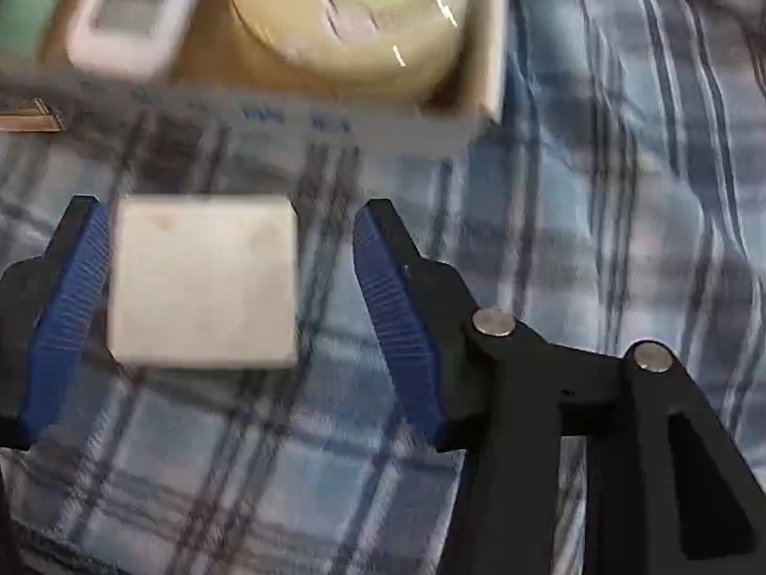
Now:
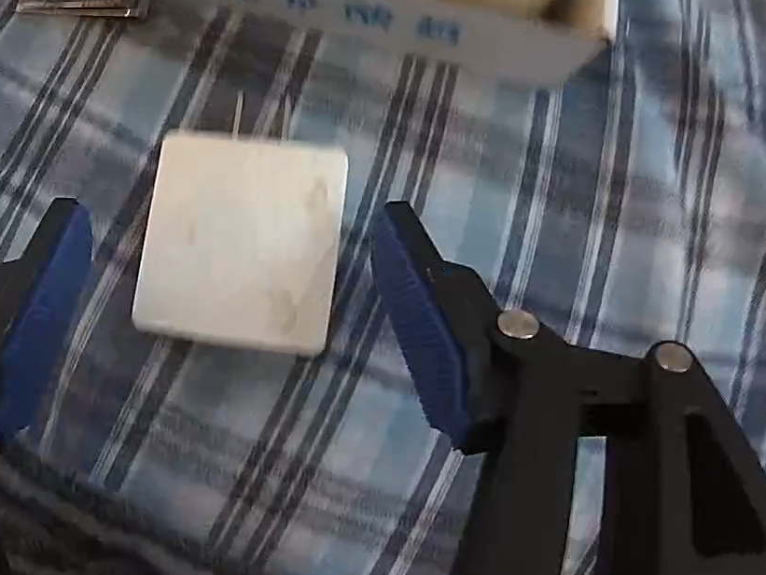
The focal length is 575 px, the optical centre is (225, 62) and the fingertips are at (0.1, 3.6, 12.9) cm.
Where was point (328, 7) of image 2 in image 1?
[228, 112]
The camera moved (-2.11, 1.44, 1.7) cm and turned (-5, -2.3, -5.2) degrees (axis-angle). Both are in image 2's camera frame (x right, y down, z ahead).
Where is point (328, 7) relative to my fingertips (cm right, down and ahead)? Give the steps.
Match in image 1: (228, 112)
Lens distortion: small
Corrected for the turn = (228, 112) rotated by (5, 2.3, 5.2) degrees = (249, 63)
Parallax in x = 249 − 328 = -79 px
Pixels from centre = 249 − 225 = 24 px
Depth = (focal length × move right − pixels from centre × move ahead) / parallax = (575 × (-2.11) − 24 × 1.7) / (-79) = (-1213.25 − 40.8) / (-79) = -1254.05 / (-79) = 15.9 cm
Right of the camera = (x − centre x) × depth / focal length = (328 − 225) × 15.9 / 575 = 2.8 cm
Down from the camera = (y − centre y) × depth / focal length = (7 − 62) × 15.9 / 575 = -1.5 cm
Offset = (right, down, depth) − fingertips = (2.8, -1.5, 15.9) − (0.1, 3.6, 12.9) = (2.7, -5.1, 3.0) cm
Would the fingertips close on that exact spot? no
